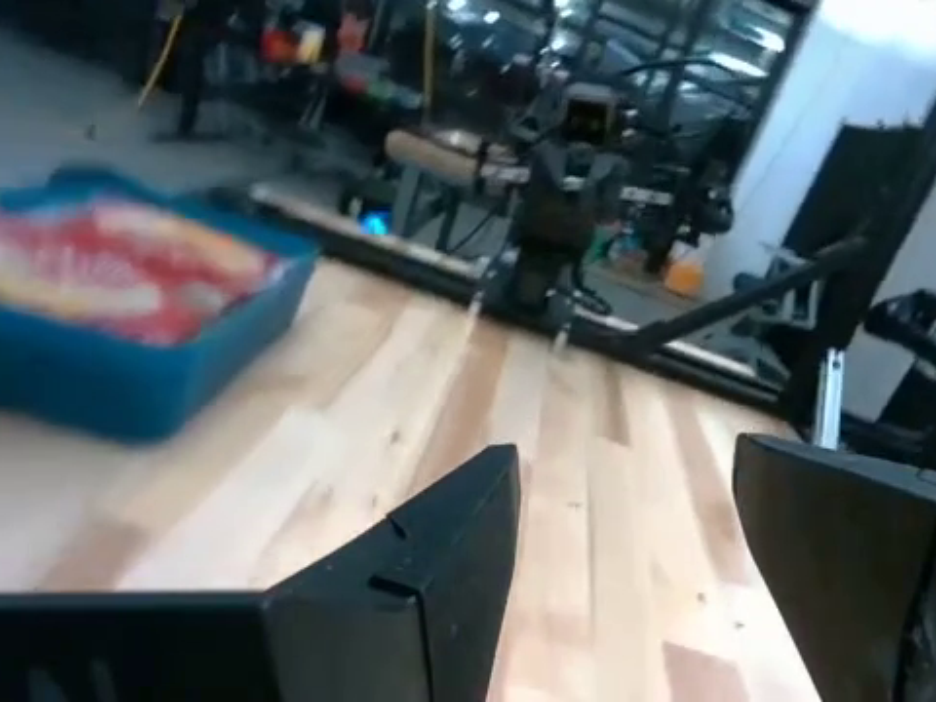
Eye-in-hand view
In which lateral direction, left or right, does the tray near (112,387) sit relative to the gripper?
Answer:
The answer is left.
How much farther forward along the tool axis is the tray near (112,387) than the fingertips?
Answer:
Close to 19.9 centimetres.
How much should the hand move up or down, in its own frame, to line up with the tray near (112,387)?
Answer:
It's 6.9 centimetres down.
